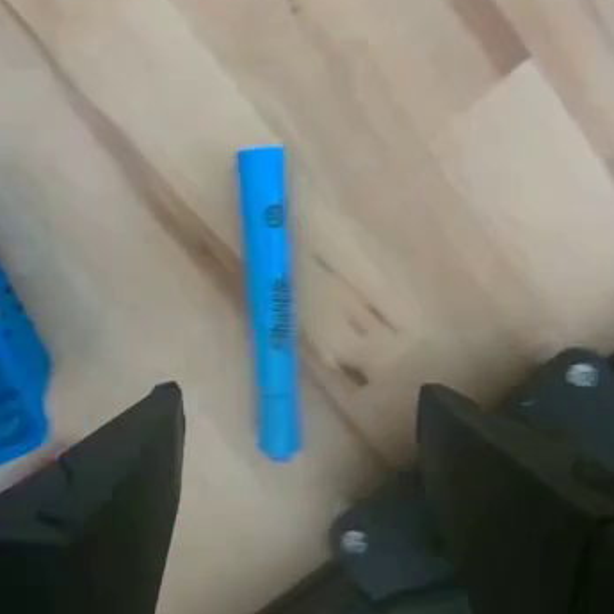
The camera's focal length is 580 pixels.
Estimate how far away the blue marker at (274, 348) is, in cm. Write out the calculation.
True size ~ 11.8 cm
Edges: (259, 146), (283, 460)
Apparent size = sqrt((283 - 259)**2 + (460 - 146)**2) = 315 px
Depth = focal length * true size / apparent size = 580 * 11.8 / 315 = 21.7 cm
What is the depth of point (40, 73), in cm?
21.3
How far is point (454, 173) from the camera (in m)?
0.220
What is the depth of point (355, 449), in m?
0.239
